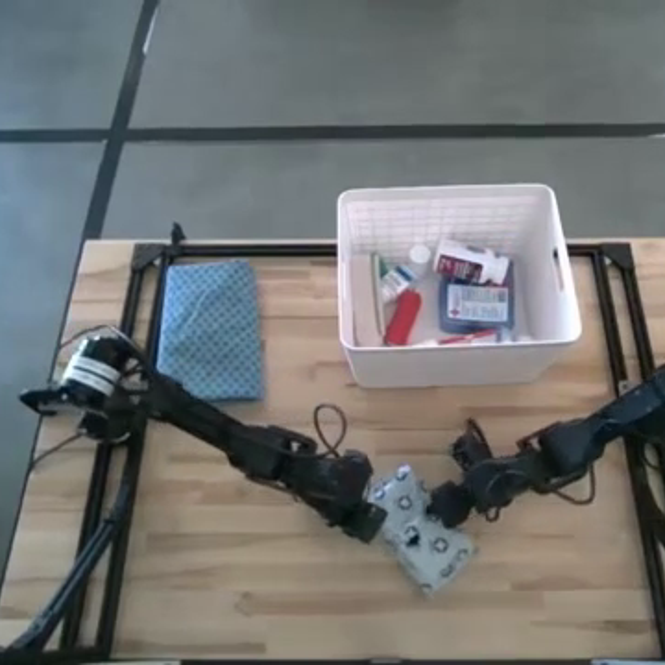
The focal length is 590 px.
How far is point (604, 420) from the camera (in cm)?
75.1
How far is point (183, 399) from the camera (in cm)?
70.5
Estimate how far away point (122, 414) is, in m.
0.694
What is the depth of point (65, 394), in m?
0.671
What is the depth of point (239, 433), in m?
0.764
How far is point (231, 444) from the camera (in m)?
0.755
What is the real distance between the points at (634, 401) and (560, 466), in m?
0.142
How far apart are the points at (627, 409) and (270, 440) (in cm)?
45.9
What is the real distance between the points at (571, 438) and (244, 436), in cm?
43.4
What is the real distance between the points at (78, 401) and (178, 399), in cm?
10.8
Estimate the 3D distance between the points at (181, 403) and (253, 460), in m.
0.131
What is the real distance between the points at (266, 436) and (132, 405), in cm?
18.7
